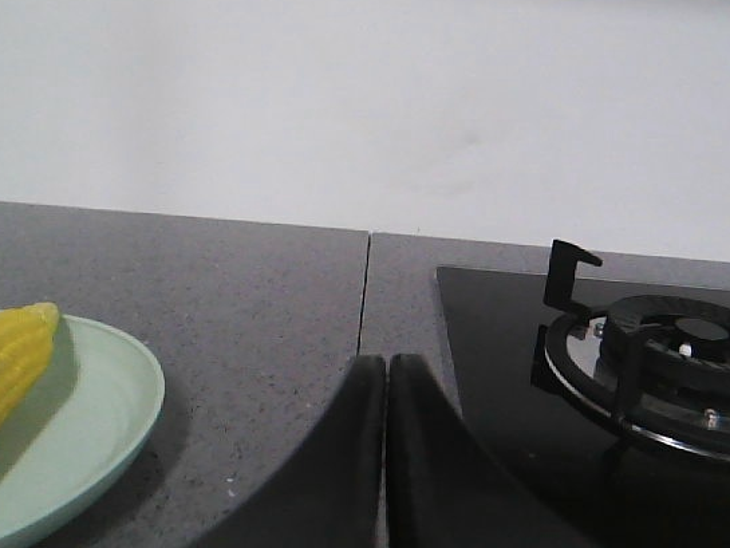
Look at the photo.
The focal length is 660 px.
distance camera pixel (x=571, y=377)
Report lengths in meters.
Pixel (x=571, y=377) sits about 0.390m away.
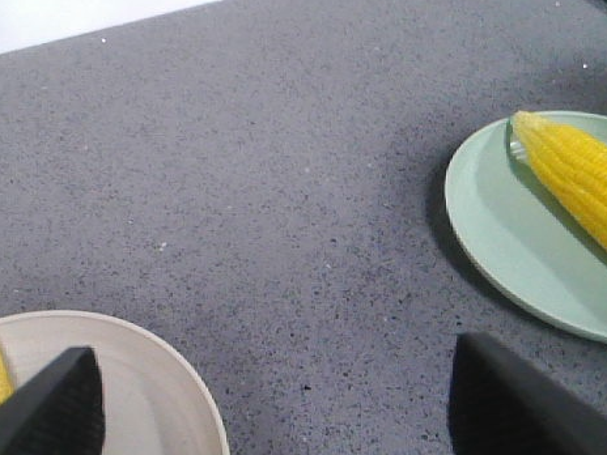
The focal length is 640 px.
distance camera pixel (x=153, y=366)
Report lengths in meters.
Pixel (x=153, y=366) sits about 0.337m away.
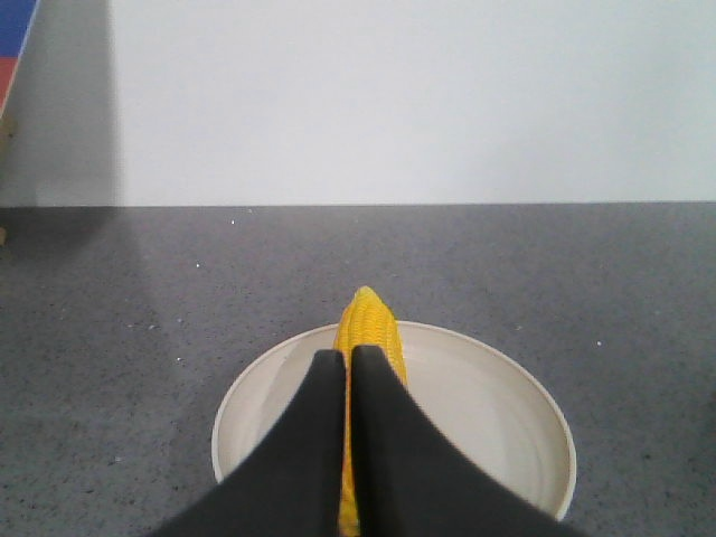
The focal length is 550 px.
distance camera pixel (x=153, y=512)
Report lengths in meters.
Pixel (x=153, y=512) sits about 0.289m away.
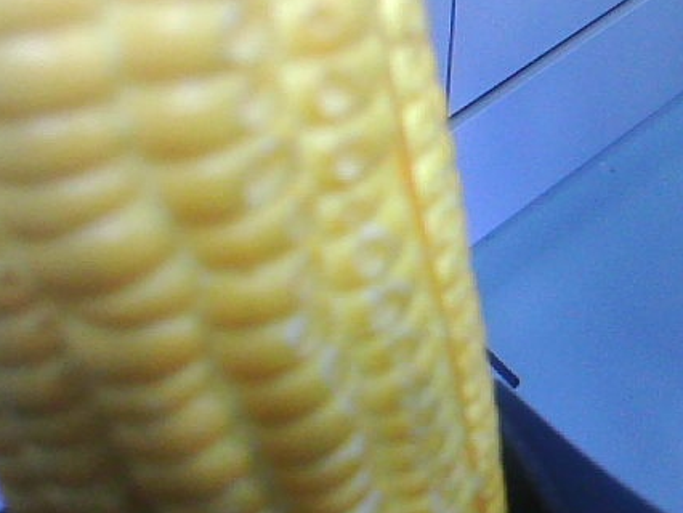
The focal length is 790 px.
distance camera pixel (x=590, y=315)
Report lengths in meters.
Pixel (x=590, y=315) sits about 1.183m away.
